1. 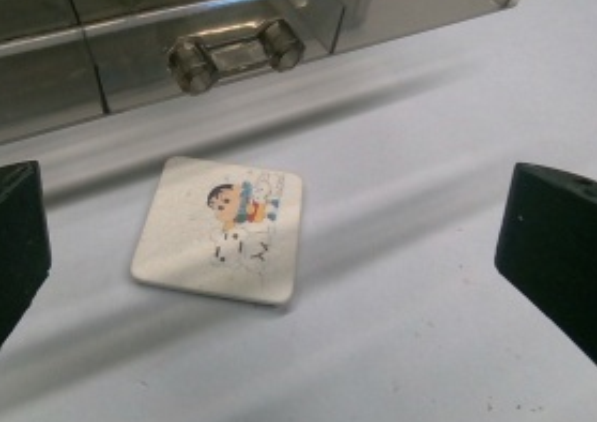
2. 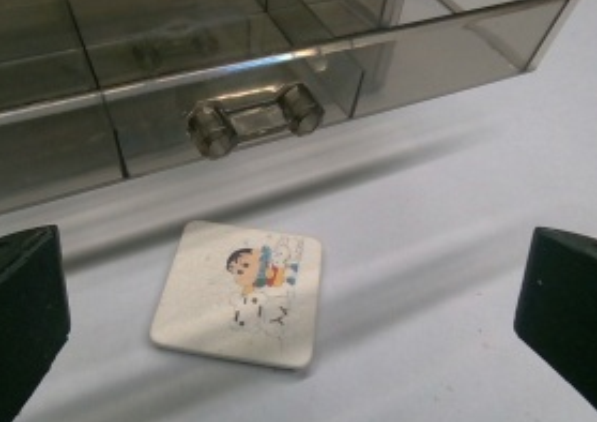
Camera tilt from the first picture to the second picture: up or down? up
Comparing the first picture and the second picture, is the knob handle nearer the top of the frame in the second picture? no
